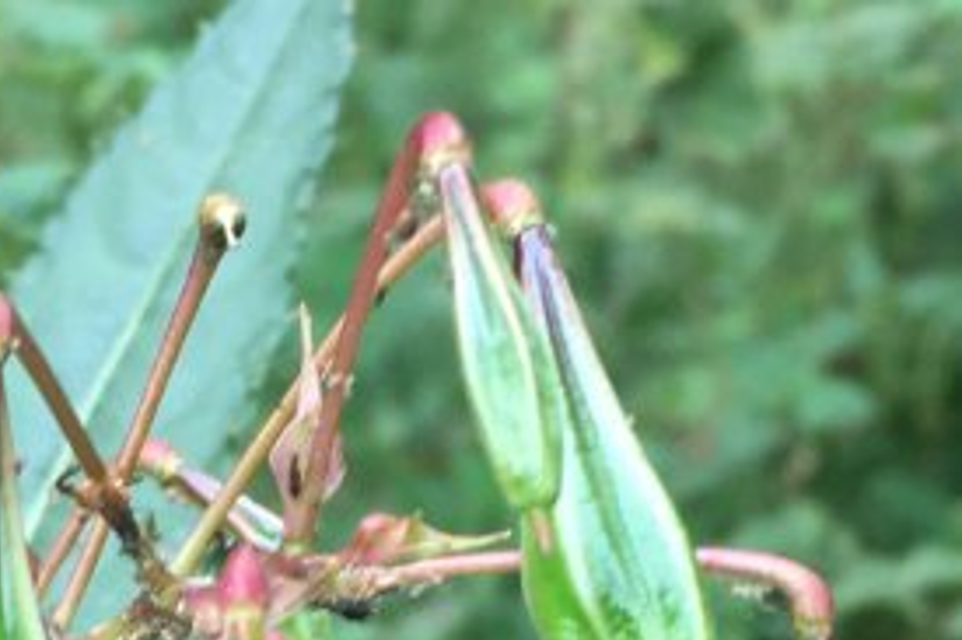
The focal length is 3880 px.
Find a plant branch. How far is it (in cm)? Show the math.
Position in the image: (159, 375)
Endpoints: (64, 627), (229, 197)
Span in the image = sqrt((229 - 64)^2 + (627 - 197)^2) = 461 px
Physical span: about 1.9 cm
Depth = focal length * physical span / span in the image = 3880 * 1.9 / 461 = 16.0 cm
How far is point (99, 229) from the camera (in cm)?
23.4
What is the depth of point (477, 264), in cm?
14.8
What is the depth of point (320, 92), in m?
0.227
